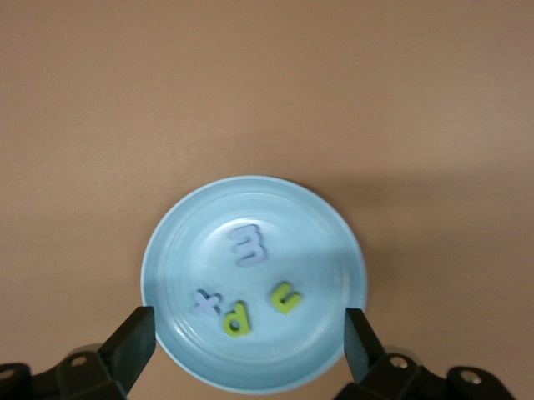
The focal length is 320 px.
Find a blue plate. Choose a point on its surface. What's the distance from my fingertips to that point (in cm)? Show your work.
Where the fingertips would meet: at (249, 325), depth ≈ 16.4 cm
Blue plate: at (253, 274), depth ≈ 30.7 cm
Ahead = object depth - fingertip depth = 30.7 - 16.4 = 14.3 cm
Right of the fingertips ≈ -0.5 cm
Down from the fingertips ≈ 0.5 cm
Distance = sqrt(ahead^2 + right^2 + down^2) = sqrt(14.3^2 + (-0.5)^2 + 0.5^2) = 14.3 cm
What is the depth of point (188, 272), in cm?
30.8
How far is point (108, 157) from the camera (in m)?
0.308
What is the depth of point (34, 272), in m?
0.319
